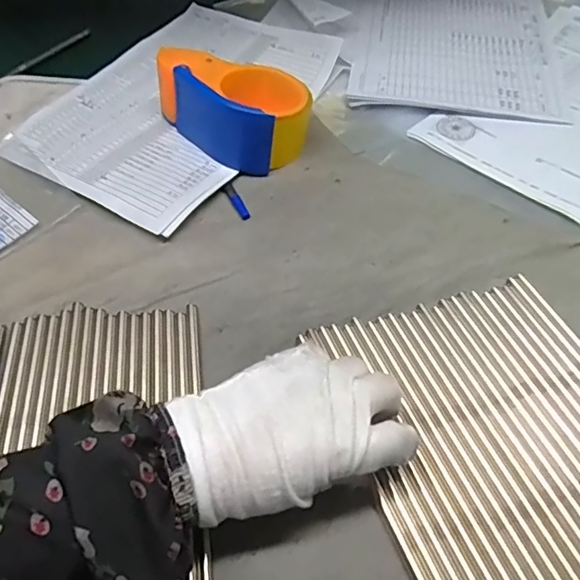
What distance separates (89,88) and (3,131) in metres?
0.097

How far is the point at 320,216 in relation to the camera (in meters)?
0.427

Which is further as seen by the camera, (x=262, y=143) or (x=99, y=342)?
(x=262, y=143)

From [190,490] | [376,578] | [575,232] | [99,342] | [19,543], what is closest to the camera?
[19,543]

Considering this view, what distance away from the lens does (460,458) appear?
30.3cm

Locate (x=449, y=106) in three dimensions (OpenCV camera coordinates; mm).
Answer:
(154, -177, 509)

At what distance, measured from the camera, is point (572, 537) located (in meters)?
0.277

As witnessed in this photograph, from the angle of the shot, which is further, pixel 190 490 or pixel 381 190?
pixel 381 190

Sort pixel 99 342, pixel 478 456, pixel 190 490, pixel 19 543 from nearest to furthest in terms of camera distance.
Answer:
pixel 19 543 → pixel 190 490 → pixel 478 456 → pixel 99 342

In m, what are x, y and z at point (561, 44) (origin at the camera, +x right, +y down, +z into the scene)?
(0.296, -0.267, 0.575)

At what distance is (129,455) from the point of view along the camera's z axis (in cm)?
22.0

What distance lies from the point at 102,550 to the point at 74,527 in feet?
0.047

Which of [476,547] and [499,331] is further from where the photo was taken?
[499,331]

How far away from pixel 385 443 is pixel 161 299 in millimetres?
196

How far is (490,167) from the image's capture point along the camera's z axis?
0.457m

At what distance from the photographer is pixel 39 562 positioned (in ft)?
0.683

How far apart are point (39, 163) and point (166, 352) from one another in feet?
0.761

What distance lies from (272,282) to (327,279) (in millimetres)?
41

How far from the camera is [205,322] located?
1.200 ft

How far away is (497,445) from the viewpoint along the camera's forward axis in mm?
308

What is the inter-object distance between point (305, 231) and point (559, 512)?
251mm

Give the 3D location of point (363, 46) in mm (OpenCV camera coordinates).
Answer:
(80, -264, 571)

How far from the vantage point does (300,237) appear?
41.3 cm
